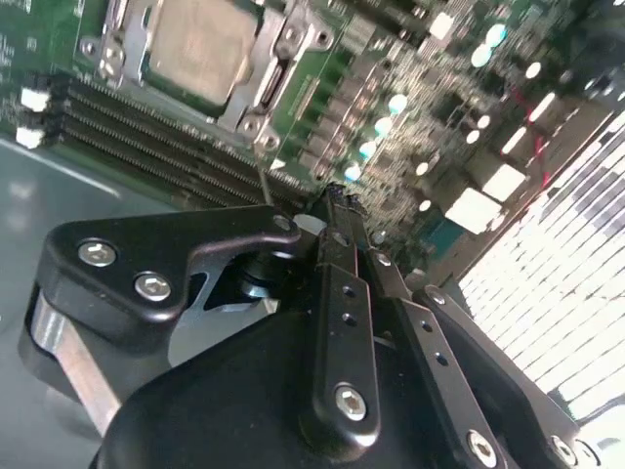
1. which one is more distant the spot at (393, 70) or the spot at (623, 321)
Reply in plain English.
It would be the spot at (393, 70).
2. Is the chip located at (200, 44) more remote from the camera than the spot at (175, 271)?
yes
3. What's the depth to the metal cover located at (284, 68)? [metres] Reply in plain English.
Approximately 0.183 m.
